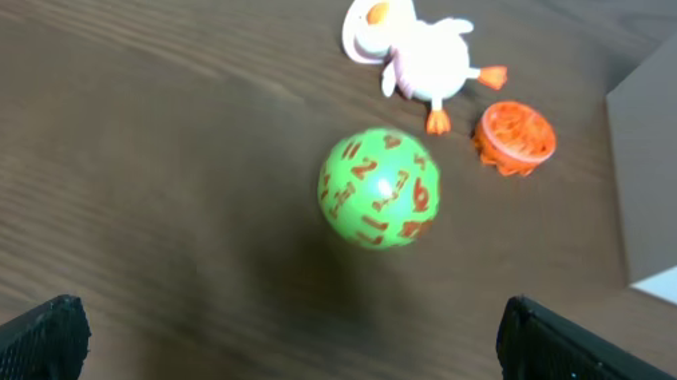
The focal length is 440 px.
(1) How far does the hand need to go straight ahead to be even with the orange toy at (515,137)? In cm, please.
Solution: about 20.4 centimeters
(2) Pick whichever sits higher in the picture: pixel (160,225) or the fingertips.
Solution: pixel (160,225)
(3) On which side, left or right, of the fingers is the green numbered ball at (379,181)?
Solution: right
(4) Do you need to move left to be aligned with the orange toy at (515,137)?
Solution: no
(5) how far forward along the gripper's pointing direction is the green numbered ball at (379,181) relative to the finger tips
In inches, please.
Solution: about 4.6 inches
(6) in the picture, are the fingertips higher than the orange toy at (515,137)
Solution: no
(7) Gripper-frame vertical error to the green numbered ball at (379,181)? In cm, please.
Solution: down: 2.7 centimeters
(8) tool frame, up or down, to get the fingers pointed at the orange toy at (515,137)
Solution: down
